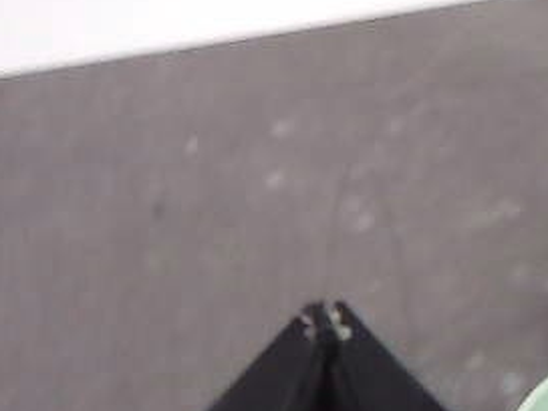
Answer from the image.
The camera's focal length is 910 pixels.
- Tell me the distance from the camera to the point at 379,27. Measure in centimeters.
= 81.5
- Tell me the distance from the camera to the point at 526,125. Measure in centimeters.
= 62.4
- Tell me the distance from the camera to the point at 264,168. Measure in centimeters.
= 62.0
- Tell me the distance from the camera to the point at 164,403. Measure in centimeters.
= 43.9
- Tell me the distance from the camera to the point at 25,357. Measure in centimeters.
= 48.1
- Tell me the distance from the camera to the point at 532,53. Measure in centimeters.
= 72.5
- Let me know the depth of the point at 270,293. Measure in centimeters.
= 50.1
